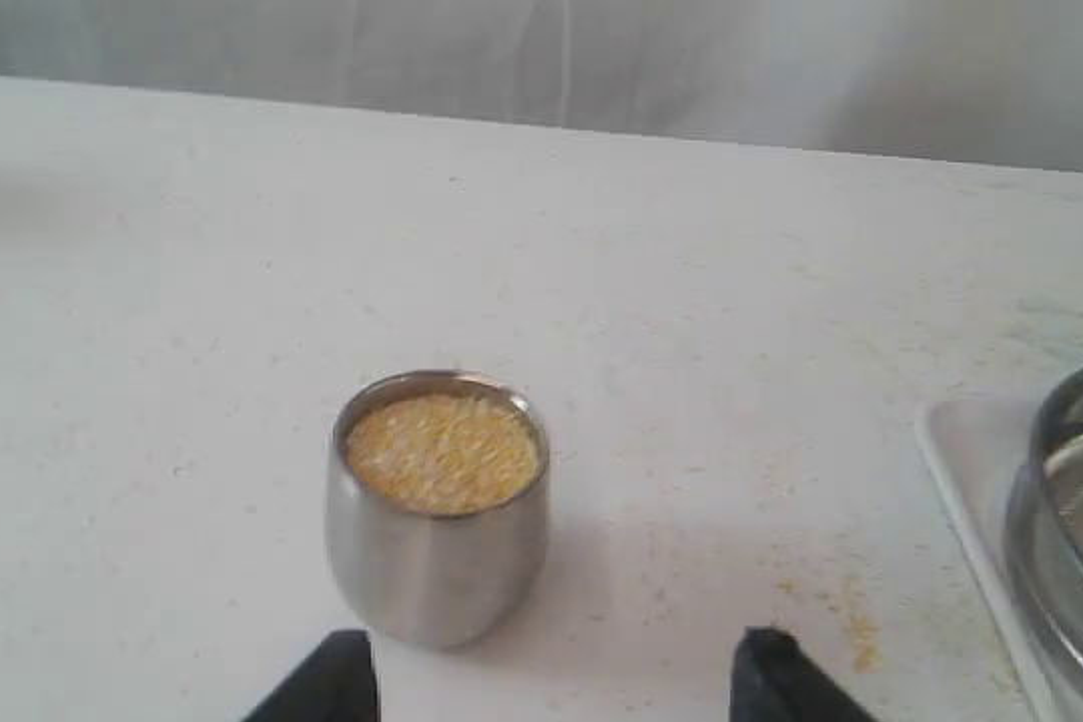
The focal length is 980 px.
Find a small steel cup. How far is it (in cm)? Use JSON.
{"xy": [432, 580], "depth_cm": 29.2}
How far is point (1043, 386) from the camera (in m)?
0.49
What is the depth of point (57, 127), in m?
0.57
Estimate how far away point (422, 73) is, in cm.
70.3
